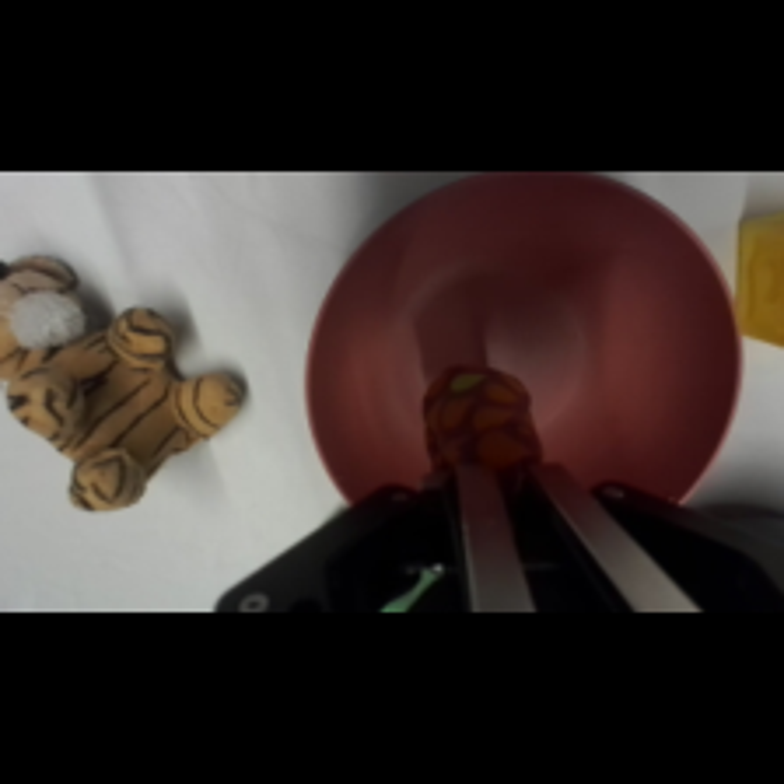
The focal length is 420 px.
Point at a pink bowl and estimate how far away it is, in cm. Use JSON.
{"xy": [617, 320], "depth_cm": 20.2}
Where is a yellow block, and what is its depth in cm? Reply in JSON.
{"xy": [761, 274], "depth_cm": 19.6}
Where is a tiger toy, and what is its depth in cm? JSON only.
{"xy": [117, 400], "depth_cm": 21.4}
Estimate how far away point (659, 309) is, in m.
0.18
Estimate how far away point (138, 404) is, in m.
0.22
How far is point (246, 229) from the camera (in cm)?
21.7
